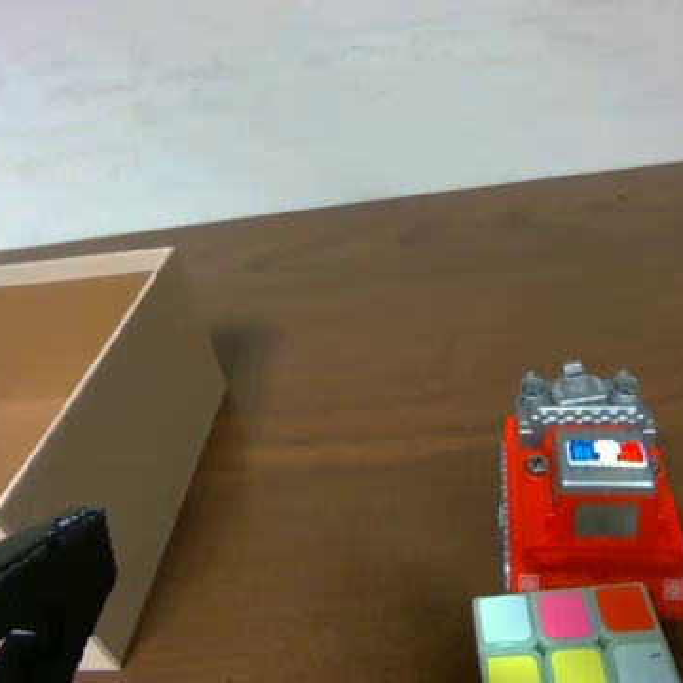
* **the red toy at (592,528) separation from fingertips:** 146 millimeters
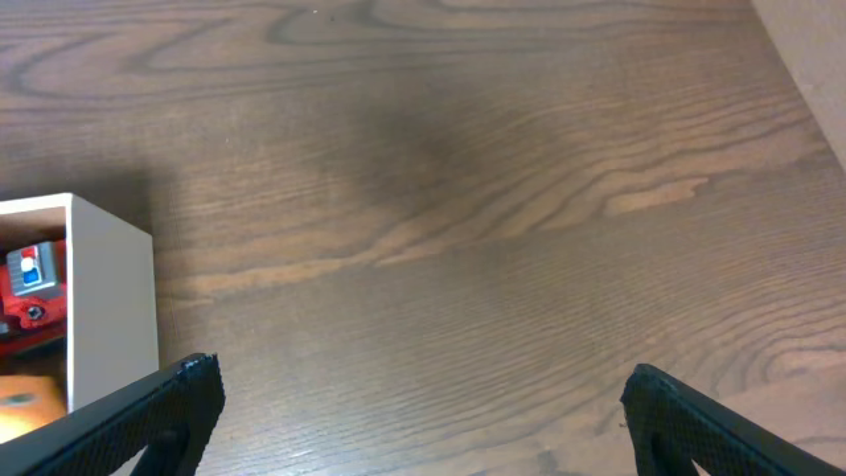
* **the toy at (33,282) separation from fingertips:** 302 millimeters
